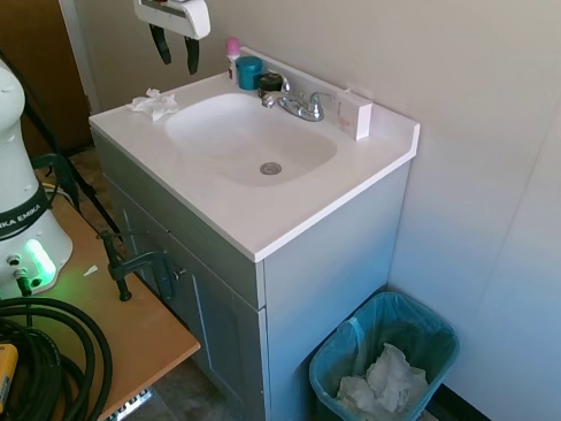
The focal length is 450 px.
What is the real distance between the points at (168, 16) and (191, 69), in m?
0.117
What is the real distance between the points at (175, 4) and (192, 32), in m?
0.061
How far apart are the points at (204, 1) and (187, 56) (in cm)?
13.1
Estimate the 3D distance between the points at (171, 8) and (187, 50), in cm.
8.7
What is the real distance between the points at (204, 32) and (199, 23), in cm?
2.2
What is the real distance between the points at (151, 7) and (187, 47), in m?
0.111
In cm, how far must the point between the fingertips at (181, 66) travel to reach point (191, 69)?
5.2
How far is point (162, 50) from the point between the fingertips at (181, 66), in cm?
5.2
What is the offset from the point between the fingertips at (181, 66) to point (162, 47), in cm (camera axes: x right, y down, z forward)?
-3.8, -3.9, -1.2
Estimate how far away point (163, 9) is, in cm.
92.7
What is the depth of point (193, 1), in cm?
87.8
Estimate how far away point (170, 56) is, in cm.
104.0
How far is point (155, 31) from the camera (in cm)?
99.2
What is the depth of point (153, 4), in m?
0.939
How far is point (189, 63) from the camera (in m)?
0.982
